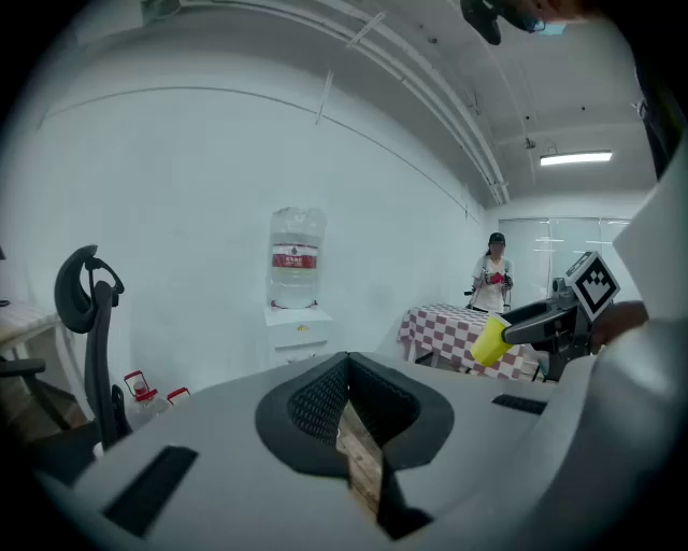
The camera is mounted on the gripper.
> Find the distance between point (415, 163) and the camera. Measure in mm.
1329 millimeters
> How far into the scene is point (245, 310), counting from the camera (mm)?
734 millimeters
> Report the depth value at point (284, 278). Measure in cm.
62.9 centimeters
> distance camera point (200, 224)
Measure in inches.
23.0 inches
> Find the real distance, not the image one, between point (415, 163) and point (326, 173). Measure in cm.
103.3 centimeters
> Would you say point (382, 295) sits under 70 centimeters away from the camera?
no
